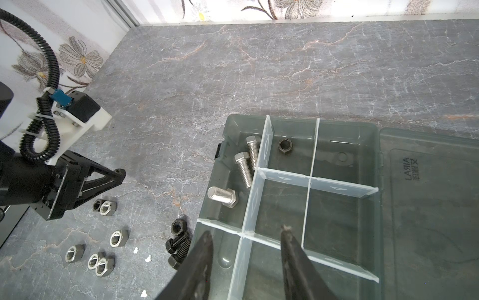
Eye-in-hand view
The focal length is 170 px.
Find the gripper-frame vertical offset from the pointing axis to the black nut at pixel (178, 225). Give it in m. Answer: down by 0.142
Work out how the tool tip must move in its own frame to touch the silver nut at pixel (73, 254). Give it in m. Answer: left by 0.303, down by 0.208 and forward by 0.123
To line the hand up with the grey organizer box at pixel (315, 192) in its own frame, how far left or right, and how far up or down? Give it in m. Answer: right by 0.096 and down by 0.067
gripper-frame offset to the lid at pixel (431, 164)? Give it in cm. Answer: right by 22.5, down by 2.1 and forward by 11.1
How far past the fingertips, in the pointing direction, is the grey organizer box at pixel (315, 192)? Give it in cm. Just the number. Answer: 11.7
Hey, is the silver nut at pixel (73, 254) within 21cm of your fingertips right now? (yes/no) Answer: No.
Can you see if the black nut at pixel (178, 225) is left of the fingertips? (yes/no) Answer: Yes.
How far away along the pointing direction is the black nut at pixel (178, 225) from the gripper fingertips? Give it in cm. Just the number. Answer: 12.8
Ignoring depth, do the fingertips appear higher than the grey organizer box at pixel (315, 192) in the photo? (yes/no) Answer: No.
